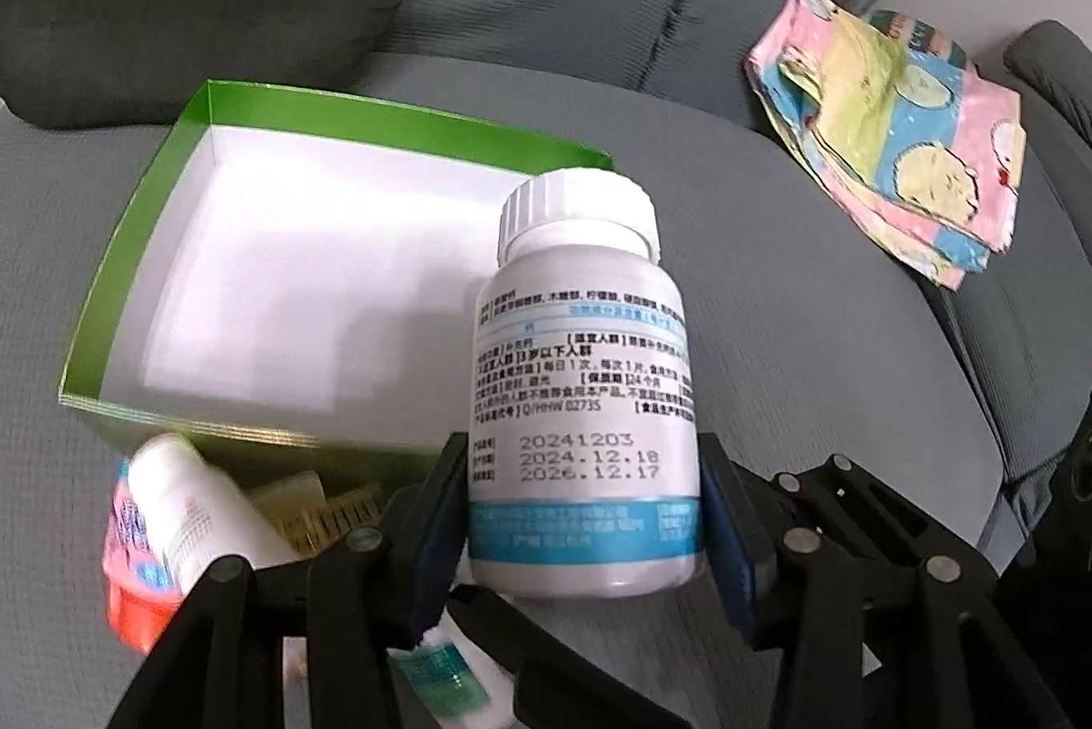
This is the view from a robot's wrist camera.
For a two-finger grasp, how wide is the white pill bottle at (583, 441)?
1.7 in wide.
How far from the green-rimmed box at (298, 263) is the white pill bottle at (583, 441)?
Close to 9.4 in.
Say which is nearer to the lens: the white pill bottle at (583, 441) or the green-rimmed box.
The white pill bottle is the nearer one.
